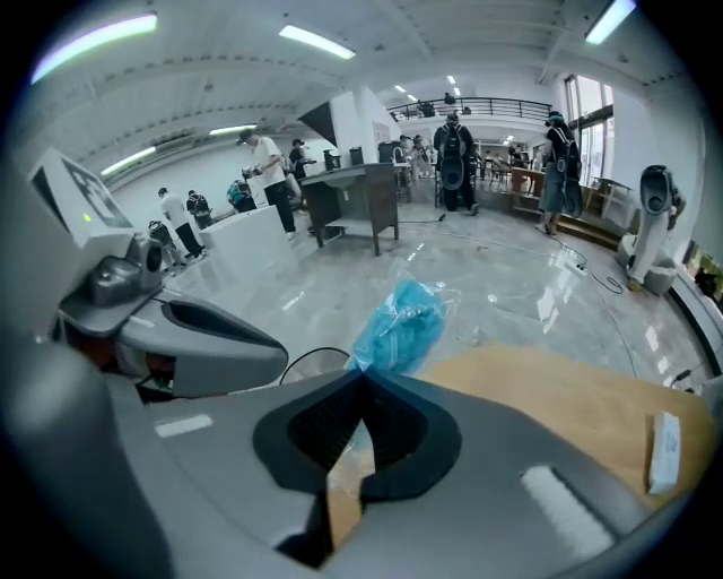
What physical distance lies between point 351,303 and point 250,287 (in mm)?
1028

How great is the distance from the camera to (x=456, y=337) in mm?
730

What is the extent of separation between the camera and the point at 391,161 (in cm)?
297.9

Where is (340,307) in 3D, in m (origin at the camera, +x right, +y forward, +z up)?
(-0.150, 1.020, -0.126)

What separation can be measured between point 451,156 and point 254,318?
2.749 meters

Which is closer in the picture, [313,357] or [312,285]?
[313,357]

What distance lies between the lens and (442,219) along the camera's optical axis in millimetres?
2098

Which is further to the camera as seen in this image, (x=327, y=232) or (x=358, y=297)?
(x=327, y=232)

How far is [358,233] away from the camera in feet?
6.687

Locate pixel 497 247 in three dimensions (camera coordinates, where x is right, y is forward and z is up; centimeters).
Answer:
(124.8, 135.6, 37.0)

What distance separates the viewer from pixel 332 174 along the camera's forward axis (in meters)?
1.208

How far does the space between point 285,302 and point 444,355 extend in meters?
1.032

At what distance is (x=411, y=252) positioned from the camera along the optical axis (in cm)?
145.2

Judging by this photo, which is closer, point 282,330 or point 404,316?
point 404,316

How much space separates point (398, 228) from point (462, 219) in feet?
3.586

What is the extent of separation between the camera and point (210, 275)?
1.840 meters

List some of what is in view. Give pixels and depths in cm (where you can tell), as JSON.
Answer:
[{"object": "bin", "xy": [303, 361]}, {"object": "trash", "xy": [401, 327], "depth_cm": 11.3}]

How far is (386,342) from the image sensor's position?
11.1cm
